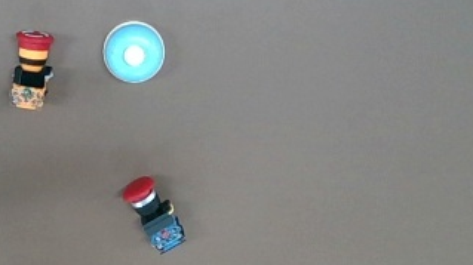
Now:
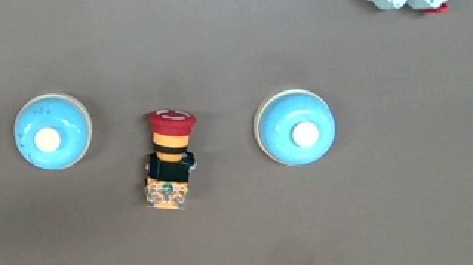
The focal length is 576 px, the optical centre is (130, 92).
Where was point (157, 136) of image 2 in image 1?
[22, 50]
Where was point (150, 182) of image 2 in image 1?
[14, 87]
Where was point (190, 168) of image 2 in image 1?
[46, 77]
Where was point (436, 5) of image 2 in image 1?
out of view
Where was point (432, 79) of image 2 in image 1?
[247, 21]
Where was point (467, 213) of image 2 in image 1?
[270, 132]
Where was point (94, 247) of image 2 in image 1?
out of view
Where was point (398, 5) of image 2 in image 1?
out of view
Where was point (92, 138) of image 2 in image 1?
out of view
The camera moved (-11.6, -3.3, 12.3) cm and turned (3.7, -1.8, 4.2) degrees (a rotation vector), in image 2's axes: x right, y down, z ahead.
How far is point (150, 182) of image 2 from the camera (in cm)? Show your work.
In image 1: (14, 87)
Lens distortion: small
With the camera's turn undone = (14, 87) rotated by (-3.7, 1.8, -4.2) degrees = (34, 132)
Shift in x = 34 − 150 = -116 px
Pixels from centre = 34 − 130 = -96 px
Depth = (focal length × move right − pixels from centre × move ahead) / shift = (576 × (-11.6) − (-96) × 12.3) / (-116) = (-6681.6 − (-1180.8)) / (-116) = -5500.8 / (-116) = 47.4 cm
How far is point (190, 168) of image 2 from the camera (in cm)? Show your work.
In image 1: (46, 77)
Lens distortion: small
With the camera's turn undone = (46, 77) rotated by (-3.7, 1.8, -4.2) degrees = (65, 120)
Shift in x = 65 − 190 = -125 px
Pixels from centre = 65 − 130 = -65 px
Depth = (focal length × move right − pixels from centre × move ahead) / shift = (576 × (-11.6) − (-65) × 12.3) / (-125) = (-6681.6 − (-799.5)) / (-125) = -5882.1 / (-125) = 47.1 cm
